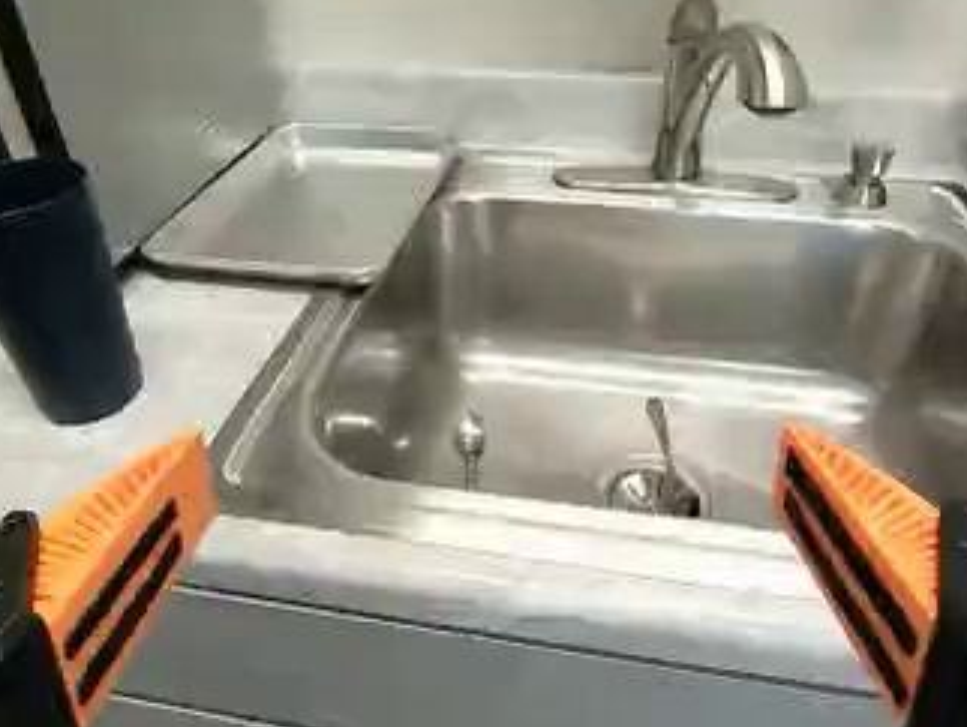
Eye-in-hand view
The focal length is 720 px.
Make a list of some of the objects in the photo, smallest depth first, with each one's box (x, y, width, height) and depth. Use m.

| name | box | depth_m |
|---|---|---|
| metal spoon | [646, 397, 57, 120] | 0.707 |
| metal tray | [144, 123, 309, 165] | 0.768 |

